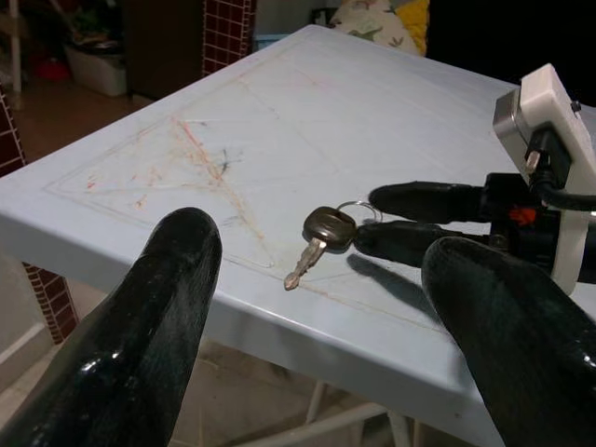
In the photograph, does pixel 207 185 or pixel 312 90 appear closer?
pixel 207 185

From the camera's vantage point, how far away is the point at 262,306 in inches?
8.21

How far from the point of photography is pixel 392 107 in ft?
1.676

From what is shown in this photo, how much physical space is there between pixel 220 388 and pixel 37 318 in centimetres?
42.3

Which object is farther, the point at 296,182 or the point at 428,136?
the point at 428,136

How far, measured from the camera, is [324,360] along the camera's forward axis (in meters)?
0.209

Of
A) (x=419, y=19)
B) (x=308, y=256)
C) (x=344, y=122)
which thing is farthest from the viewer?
(x=419, y=19)

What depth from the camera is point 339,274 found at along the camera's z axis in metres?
0.239

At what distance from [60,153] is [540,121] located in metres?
0.310

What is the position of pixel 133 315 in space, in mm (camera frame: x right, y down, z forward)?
(-27, 15, 60)

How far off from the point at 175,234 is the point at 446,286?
66mm

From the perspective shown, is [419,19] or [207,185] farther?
[419,19]

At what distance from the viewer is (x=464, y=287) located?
0.085 meters

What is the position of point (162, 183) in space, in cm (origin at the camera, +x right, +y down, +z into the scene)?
(-10.2, -2.7, 28.0)

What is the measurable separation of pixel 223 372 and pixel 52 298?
1.339ft

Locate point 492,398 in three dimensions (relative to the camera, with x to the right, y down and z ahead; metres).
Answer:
(0.038, 0.036, 0.075)

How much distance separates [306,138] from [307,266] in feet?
0.611

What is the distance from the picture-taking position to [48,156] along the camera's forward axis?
0.280 meters

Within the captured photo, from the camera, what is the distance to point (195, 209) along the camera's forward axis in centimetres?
10.0

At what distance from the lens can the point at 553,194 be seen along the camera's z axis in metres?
0.133

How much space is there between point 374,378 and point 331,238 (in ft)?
0.295

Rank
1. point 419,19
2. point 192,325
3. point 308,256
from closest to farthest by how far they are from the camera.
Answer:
point 192,325
point 308,256
point 419,19

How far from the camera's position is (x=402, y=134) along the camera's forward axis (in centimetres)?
44.3
